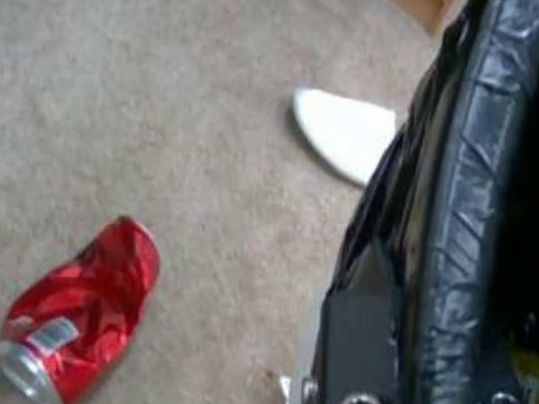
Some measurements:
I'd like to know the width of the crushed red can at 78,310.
Around 7.9 cm

